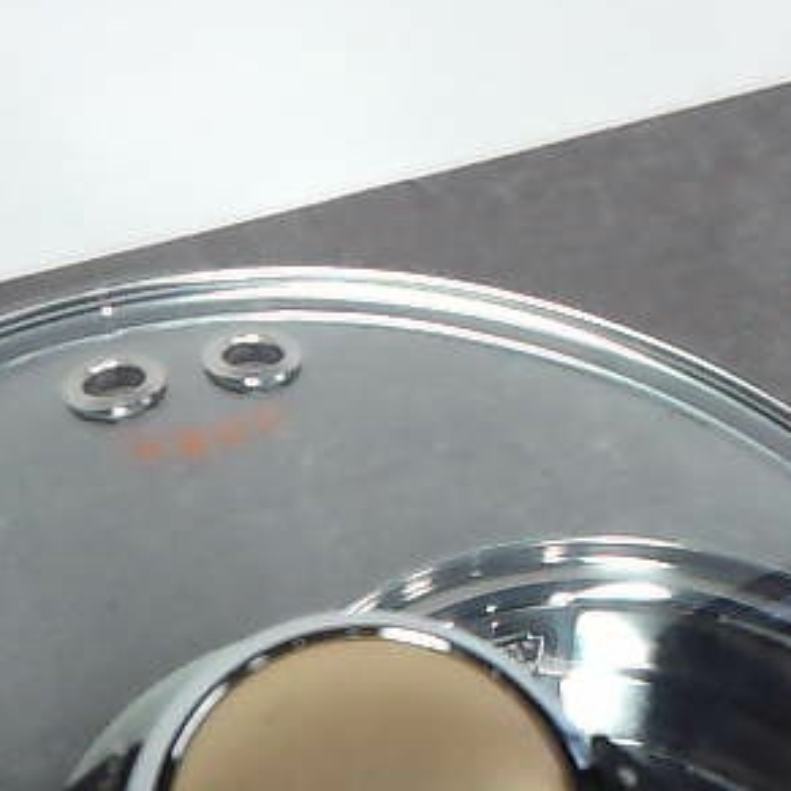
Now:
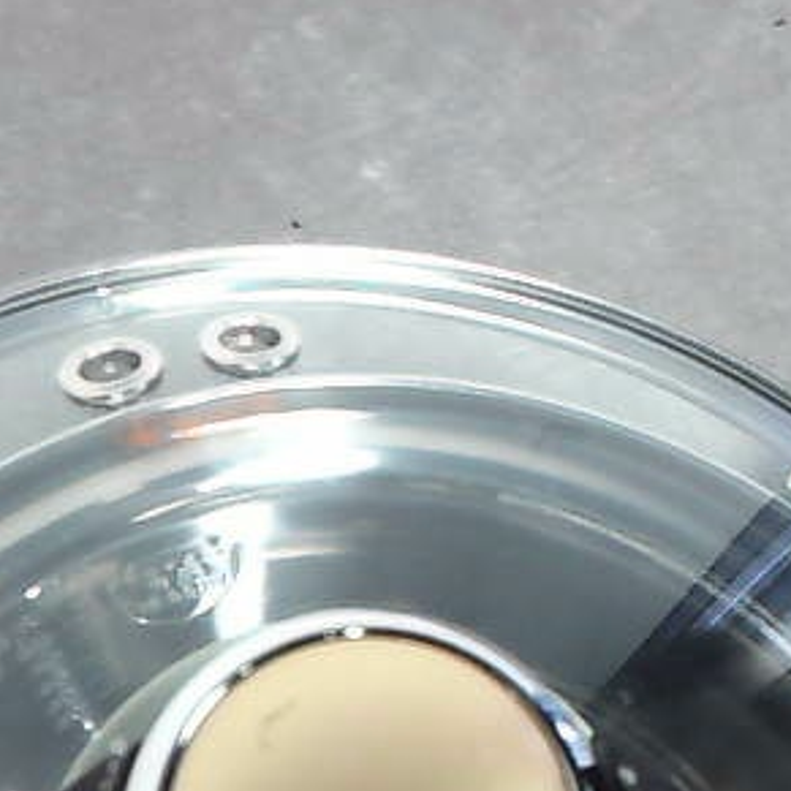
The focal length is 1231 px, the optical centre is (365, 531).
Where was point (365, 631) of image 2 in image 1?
moved
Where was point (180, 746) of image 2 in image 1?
moved
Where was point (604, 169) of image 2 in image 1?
hidden
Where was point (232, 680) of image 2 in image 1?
moved
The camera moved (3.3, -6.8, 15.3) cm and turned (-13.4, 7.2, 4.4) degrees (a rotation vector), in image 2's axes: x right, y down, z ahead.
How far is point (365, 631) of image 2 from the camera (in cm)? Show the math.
In image 1: it moved, so can't triangulate
Depth ≈ 11.7 cm
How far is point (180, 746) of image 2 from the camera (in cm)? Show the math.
In image 1: it moved, so can't triangulate
Depth ≈ 11.2 cm
